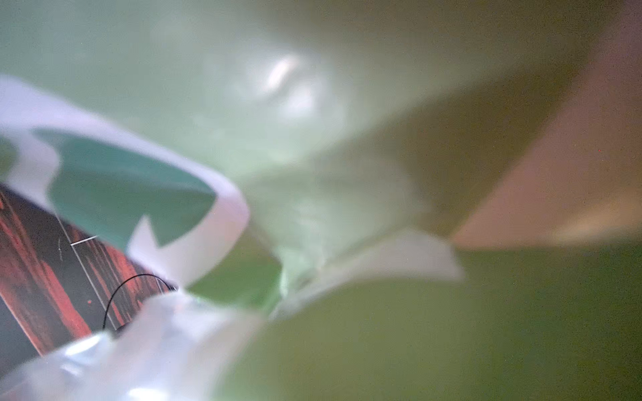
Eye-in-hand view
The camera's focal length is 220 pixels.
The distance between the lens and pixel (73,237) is 0.516 metres.
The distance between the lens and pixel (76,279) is 0.528 metres.
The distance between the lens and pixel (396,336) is 0.102 metres.
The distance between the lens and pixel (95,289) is 0.554 metres.
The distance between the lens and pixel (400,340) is 0.101 metres.
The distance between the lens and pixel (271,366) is 0.068 metres.
